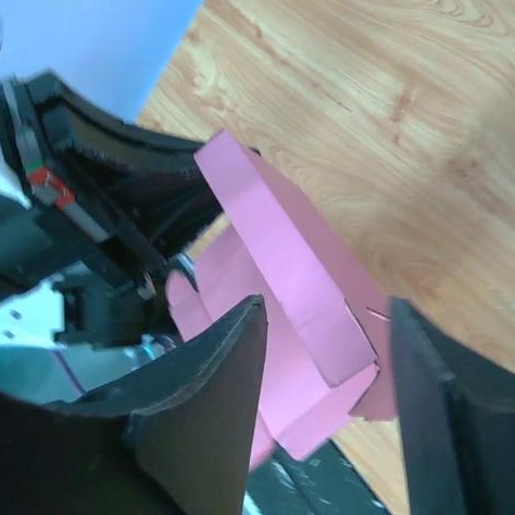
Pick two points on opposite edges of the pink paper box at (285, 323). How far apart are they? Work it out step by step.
Real size ≈ 16.3 cm
Opposite edges: (196, 153), (340, 426)
Size in the image = √((340 - 196)² + (426 - 153)²) = 309 px
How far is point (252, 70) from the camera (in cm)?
53.3
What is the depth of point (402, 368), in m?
0.118
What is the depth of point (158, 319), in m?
0.489
